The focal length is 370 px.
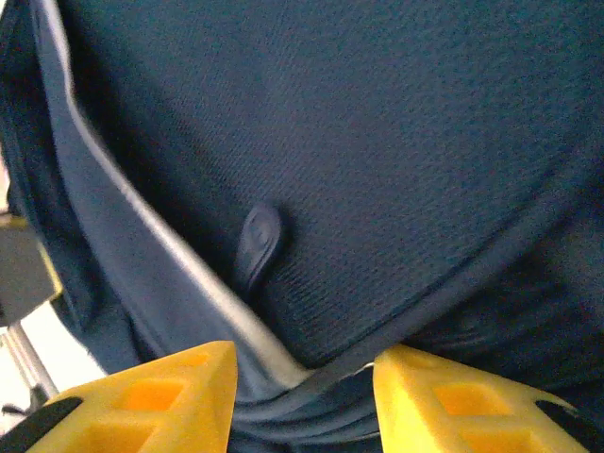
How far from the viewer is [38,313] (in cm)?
49.0

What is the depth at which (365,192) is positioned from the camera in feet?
0.254

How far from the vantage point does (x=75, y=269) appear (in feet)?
0.663

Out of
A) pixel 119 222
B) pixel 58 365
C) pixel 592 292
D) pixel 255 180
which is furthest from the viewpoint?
pixel 58 365

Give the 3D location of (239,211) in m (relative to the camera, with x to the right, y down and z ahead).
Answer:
(-0.017, -0.004, 0.102)

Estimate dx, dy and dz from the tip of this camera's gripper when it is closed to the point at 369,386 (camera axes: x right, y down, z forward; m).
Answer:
(0.016, 0.007, -0.001)

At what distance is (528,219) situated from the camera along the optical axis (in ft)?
0.201

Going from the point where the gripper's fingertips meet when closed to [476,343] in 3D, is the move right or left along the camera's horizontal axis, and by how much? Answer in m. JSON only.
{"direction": "right", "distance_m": 0.034}

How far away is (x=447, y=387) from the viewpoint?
2.77 inches

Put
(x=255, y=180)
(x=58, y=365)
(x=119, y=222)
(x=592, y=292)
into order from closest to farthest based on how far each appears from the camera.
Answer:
(x=592, y=292) < (x=255, y=180) < (x=119, y=222) < (x=58, y=365)

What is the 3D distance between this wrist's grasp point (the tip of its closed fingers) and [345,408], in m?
0.017

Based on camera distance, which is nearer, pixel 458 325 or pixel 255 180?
pixel 458 325

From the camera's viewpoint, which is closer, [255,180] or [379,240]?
[379,240]

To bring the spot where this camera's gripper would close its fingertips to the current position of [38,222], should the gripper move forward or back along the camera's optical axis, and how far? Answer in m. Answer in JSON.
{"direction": "forward", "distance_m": 0.105}

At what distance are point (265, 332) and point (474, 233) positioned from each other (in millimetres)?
55

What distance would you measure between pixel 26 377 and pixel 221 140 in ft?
2.165

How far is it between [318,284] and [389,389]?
0.088ft

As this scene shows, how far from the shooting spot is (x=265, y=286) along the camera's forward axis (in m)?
0.096

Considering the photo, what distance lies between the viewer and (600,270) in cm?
6.0

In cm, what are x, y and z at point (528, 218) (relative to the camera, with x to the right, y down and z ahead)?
(3.8, -0.1, 6.1)

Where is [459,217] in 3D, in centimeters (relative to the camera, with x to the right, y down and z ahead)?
(2.9, -0.2, 6.7)

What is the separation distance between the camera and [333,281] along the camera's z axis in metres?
0.084

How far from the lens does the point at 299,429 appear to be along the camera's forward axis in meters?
0.102

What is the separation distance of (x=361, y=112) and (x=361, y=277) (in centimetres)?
3.4

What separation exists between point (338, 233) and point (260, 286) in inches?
1.08

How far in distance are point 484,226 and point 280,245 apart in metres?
0.045
